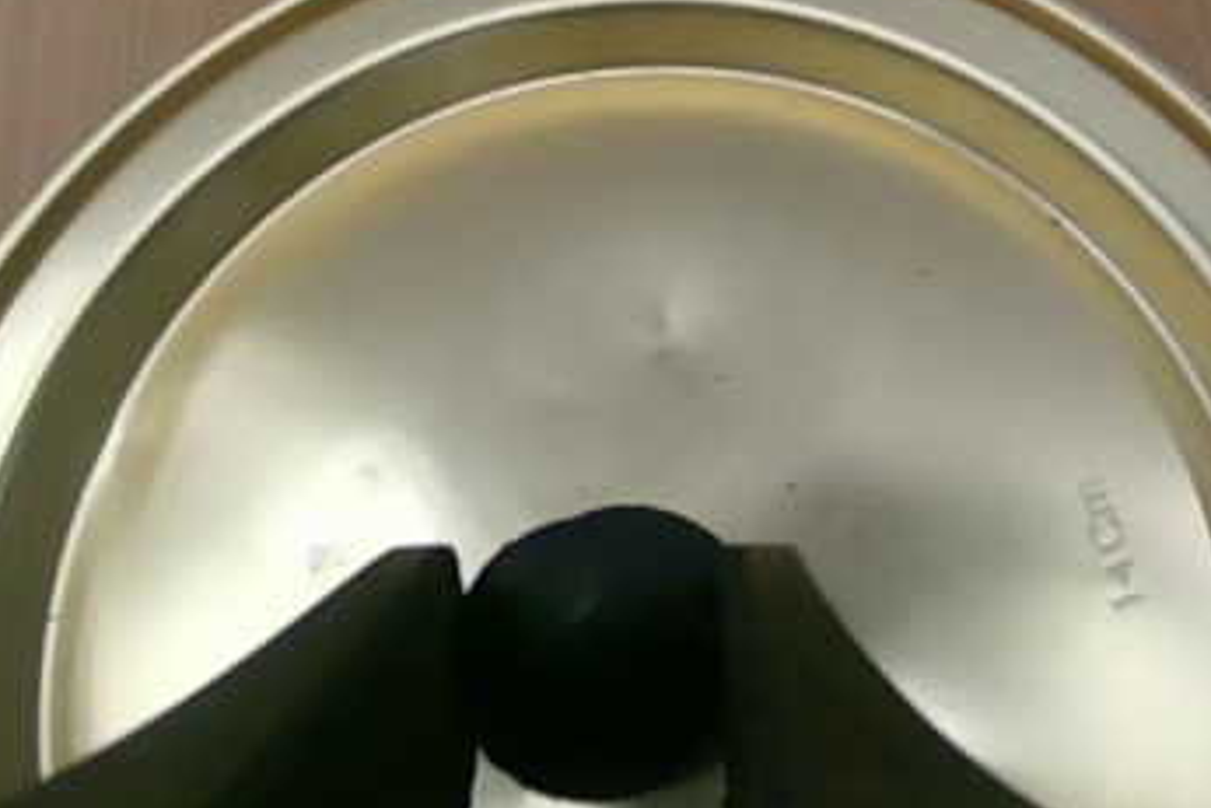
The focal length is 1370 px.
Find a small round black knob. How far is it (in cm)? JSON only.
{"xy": [600, 662], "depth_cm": 11.8}
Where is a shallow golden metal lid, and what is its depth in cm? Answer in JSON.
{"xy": [750, 295], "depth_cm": 14.8}
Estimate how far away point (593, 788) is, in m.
0.120
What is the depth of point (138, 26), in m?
0.256
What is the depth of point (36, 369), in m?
0.138
